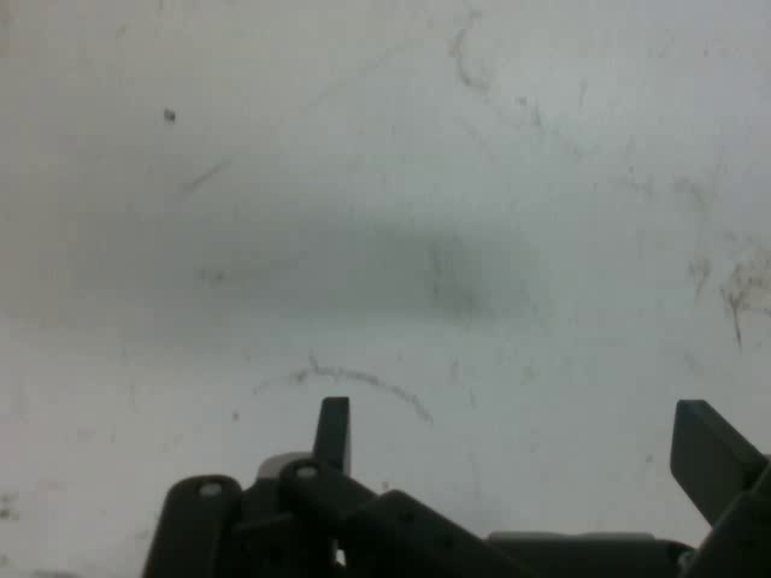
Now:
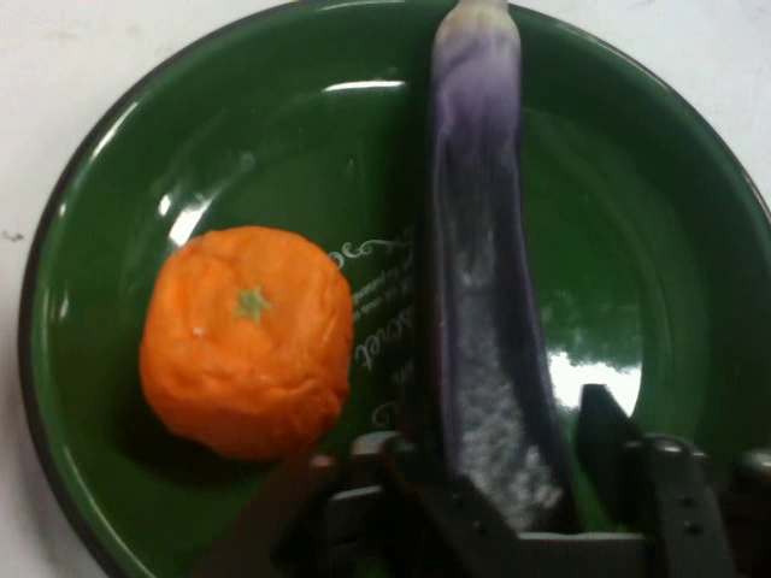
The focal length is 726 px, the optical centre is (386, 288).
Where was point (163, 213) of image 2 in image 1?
out of view
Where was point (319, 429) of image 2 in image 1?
out of view
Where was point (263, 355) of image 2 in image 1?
out of view
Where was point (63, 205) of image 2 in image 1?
out of view
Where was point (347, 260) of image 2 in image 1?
out of view
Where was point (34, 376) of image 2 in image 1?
out of view
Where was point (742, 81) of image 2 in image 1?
out of view
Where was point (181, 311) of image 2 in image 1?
out of view
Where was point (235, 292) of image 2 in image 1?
out of view
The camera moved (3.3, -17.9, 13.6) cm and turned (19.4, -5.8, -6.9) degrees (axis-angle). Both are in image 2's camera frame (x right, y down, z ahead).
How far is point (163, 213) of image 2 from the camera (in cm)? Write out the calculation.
Match in image 1: out of view, so can't triangulate
Estimated depth ≈ 23.8 cm
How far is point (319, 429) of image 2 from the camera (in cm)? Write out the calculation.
Match in image 1: out of view, so can't triangulate
Estimated depth ≈ 20.1 cm
